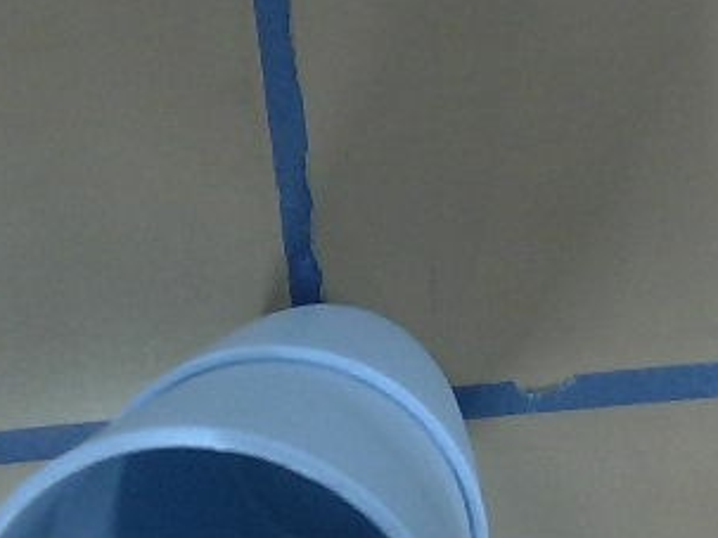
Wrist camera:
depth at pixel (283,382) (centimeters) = 18.9
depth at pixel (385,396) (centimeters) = 20.1
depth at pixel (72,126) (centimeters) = 30.0
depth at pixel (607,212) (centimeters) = 28.8
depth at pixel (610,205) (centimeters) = 28.7
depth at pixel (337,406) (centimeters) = 18.5
